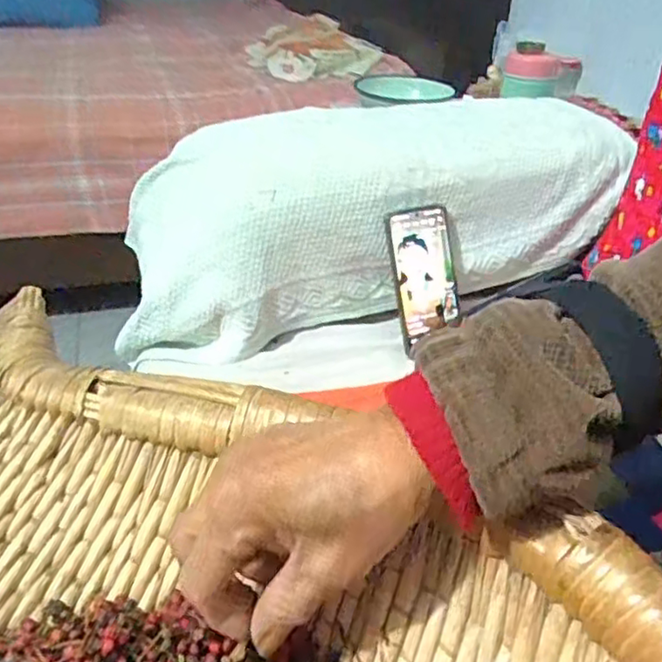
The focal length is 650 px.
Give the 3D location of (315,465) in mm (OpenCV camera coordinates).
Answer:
(-6, 51, 243)

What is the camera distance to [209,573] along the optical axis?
24.5cm

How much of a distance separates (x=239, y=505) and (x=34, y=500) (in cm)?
17.5

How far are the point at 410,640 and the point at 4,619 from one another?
0.660 feet

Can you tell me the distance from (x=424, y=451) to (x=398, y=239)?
0.498 metres

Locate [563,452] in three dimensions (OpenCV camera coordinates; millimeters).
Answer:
(82, 43, 229)

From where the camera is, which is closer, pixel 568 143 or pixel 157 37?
pixel 568 143

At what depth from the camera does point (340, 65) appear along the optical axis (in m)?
1.597

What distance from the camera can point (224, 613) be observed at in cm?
26.0

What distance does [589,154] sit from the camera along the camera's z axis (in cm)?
76.6

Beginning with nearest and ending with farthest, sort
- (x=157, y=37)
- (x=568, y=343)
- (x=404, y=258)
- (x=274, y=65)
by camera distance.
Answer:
1. (x=568, y=343)
2. (x=404, y=258)
3. (x=274, y=65)
4. (x=157, y=37)

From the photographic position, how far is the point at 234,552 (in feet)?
0.791

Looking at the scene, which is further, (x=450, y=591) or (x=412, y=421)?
(x=450, y=591)

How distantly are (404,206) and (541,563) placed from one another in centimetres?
50.7

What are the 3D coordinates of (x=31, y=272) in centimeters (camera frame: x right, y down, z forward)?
(-63.3, -12.5, 137.0)

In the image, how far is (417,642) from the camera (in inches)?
11.70

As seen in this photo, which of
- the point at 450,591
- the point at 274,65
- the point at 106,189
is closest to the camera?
the point at 450,591

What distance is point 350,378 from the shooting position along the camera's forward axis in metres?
0.706

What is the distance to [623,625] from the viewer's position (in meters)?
0.237

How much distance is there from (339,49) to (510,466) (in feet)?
5.202

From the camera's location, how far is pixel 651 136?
0.701 meters

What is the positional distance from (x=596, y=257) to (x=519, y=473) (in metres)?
0.603

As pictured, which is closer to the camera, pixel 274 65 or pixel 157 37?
pixel 274 65
